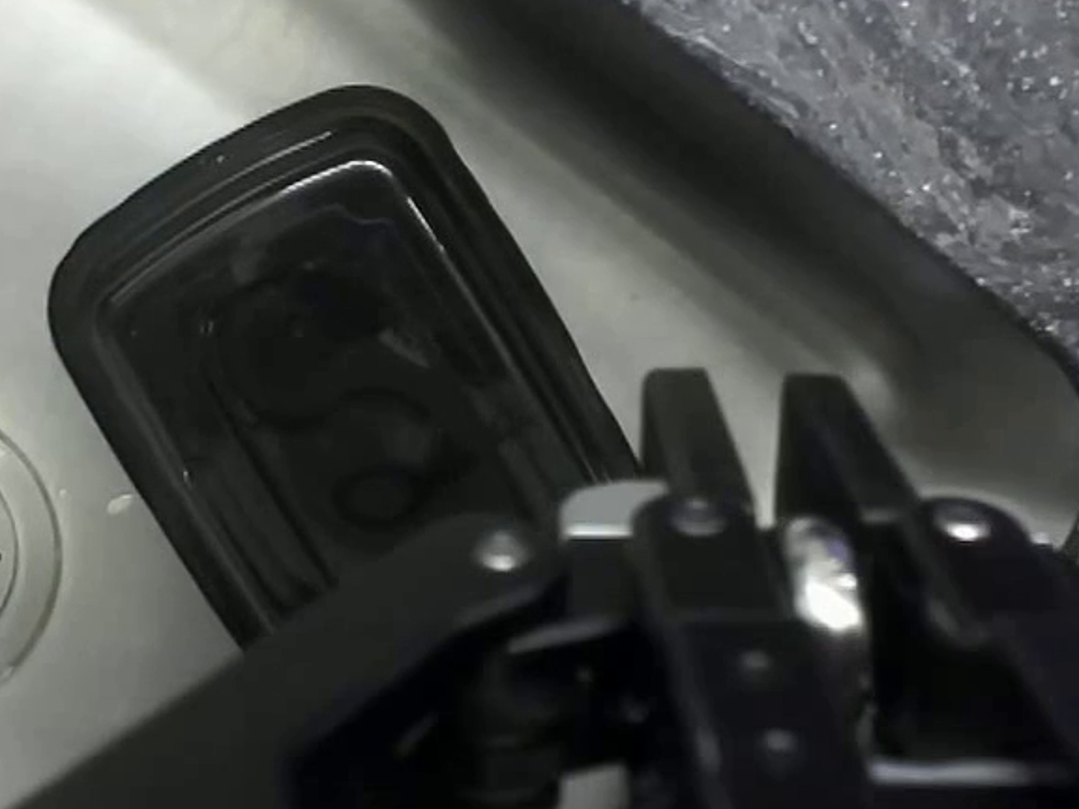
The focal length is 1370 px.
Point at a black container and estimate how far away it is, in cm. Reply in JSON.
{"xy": [317, 351], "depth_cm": 45.7}
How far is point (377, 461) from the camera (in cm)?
46.8
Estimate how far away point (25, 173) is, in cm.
47.4
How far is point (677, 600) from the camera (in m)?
0.11
